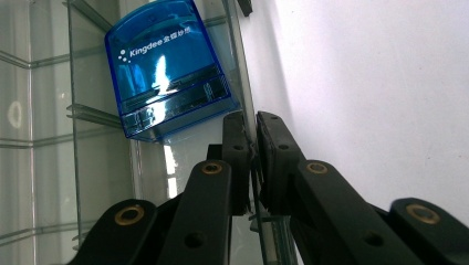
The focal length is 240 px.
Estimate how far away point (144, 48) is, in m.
0.11
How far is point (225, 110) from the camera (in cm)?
11.8
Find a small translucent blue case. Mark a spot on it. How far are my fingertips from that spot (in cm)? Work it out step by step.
Where the fingertips would meet: at (255, 136), depth: about 11.2 cm
Small translucent blue case: at (172, 89), depth: about 10.3 cm
Ahead = object depth - fingertip depth = 10.3 - 11.2 = -0.9 cm
Right of the fingertips: about -3.7 cm
Down from the fingertips: about -2.0 cm
Distance = sqrt(ahead^2 + right^2 + down^2) = sqrt((-0.9)^2 + (-3.7)^2 + (-2.0)^2) = 4.3 cm
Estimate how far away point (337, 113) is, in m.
0.12
